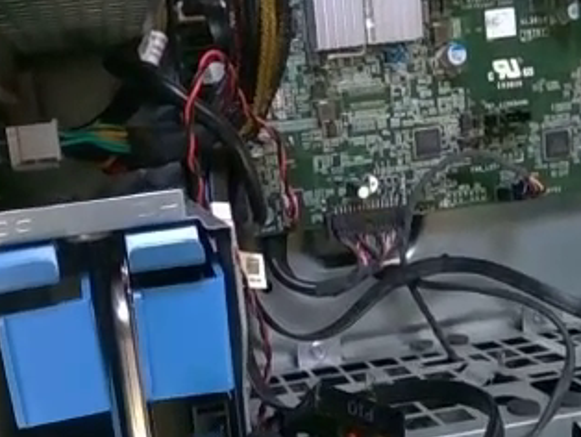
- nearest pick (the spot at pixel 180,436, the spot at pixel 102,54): The spot at pixel 180,436.
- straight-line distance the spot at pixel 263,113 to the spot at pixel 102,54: 74 mm.
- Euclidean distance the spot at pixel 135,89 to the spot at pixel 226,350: 148 mm.
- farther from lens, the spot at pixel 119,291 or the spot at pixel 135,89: The spot at pixel 135,89.
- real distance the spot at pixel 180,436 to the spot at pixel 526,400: 144 mm.
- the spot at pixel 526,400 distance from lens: 266 mm.
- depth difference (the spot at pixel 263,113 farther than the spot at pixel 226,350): 86 mm.
